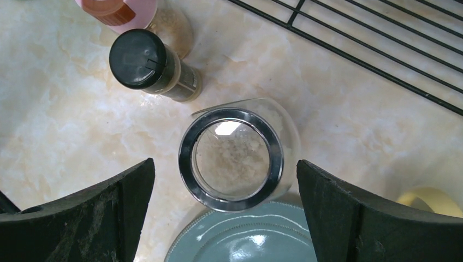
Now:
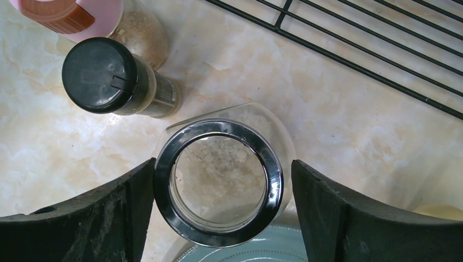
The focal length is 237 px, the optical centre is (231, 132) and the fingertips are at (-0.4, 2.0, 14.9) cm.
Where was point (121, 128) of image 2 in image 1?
[148, 109]
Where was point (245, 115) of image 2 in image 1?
[260, 110]
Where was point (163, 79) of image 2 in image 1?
[187, 67]
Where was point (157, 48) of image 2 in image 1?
[183, 41]
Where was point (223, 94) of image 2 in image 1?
[238, 83]
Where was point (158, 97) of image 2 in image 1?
[182, 81]
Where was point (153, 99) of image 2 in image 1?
[177, 82]
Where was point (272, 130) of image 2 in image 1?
[282, 124]
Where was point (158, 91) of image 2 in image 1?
[182, 76]
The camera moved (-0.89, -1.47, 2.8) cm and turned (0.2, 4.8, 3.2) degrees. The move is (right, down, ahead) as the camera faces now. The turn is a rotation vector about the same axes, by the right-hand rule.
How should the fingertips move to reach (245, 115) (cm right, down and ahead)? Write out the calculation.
Same point in image 1: (260, 110)
Lens distortion: small
Corrected for the turn = (260, 110) rotated by (-0.2, -4.8, -3.2) degrees = (239, 110)
Shift in x = 239 - 245 = -6 px, too small to triangulate
Estimated depth ≈ 21.3 cm
Right of the camera = (x - centre x) · depth / focal length = (245 - 231) · 21.3 / 237 = 1.3 cm
Down from the camera = (y - centre y) · depth / focal length = (115 - 132) · 21.3 / 237 = -1.5 cm
From the fingertips = (right, down, depth) - fingertips = (1.3, -1.5, 21.3) - (-0.4, 2.0, 14.9) = (1.7, -3.5, 6.4) cm
Between the fingers? no
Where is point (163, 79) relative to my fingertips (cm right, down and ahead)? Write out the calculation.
Same point in image 1: (187, 67)
Lens distortion: small
Corrected for the turn = (187, 67) rotated by (-0.2, -4.8, -3.2) degrees = (163, 70)
Shift in y = 70 - 79 = -9 px, too small to triangulate
Estimated depth ≈ 18.3 cm
Right of the camera = (x - centre x) · depth / focal length = (163 - 231) · 18.3 / 237 = -5.3 cm
Down from the camera = (y - centre y) · depth / focal length = (79 - 132) · 18.3 / 237 = -4.1 cm
From the fingertips = (right, down, depth) - fingertips = (-5.3, -4.1, 18.3) - (-0.4, 2.0, 14.9) = (-4.9, -6.1, 3.4) cm
Between the fingers? no
